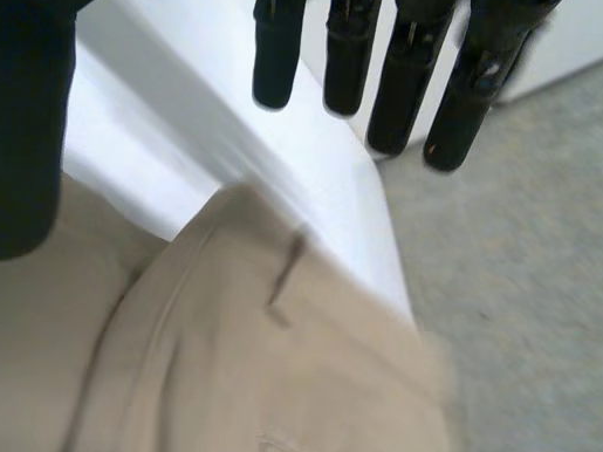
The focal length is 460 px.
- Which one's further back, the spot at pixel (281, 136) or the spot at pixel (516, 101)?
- The spot at pixel (516, 101).
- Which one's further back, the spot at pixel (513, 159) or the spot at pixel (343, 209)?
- The spot at pixel (513, 159).
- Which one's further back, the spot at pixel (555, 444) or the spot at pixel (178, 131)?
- The spot at pixel (555, 444).
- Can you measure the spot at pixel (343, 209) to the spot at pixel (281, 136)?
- 146 millimetres.
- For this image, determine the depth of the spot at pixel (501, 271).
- 700 millimetres.
